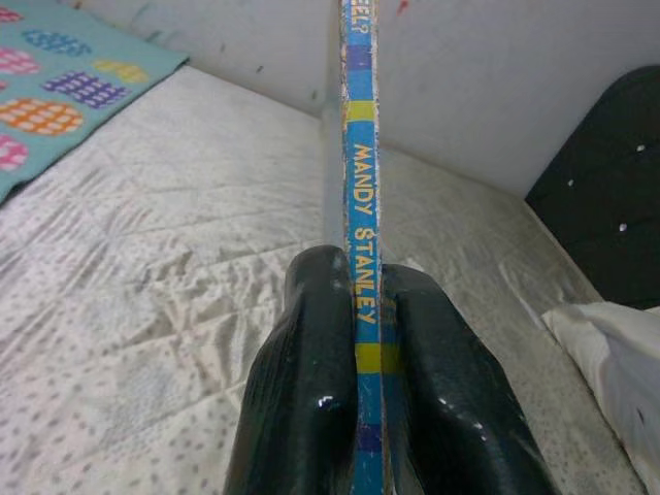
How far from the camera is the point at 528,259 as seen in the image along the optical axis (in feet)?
3.633

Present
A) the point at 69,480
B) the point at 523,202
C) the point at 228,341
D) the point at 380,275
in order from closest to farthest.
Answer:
1. the point at 380,275
2. the point at 69,480
3. the point at 228,341
4. the point at 523,202

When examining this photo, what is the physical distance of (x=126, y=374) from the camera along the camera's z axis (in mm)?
436

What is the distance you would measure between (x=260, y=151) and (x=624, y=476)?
0.898m

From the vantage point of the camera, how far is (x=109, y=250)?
22.06 inches

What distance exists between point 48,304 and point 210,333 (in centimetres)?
18.0

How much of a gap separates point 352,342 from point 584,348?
864 millimetres

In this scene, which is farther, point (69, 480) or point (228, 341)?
point (228, 341)

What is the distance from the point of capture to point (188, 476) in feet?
1.261

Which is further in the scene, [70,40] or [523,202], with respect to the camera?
[523,202]

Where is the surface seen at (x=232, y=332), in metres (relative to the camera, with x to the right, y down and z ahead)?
(-0.130, 0.113, 0.535)

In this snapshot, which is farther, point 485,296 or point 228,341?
point 485,296

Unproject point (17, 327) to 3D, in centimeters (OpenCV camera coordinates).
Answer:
(-32.8, 8.6, 43.0)

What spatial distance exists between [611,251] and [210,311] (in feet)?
3.496

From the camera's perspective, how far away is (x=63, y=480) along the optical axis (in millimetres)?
347

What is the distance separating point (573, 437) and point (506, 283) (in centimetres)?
37.7

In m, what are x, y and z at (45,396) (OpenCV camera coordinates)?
(-0.271, 0.143, 0.391)

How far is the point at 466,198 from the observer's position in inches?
50.49

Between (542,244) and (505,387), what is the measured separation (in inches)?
51.40

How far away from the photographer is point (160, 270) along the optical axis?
0.568m

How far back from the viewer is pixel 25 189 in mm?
585

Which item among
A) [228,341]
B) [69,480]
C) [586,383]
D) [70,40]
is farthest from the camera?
[70,40]

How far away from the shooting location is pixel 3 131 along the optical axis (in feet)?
2.166
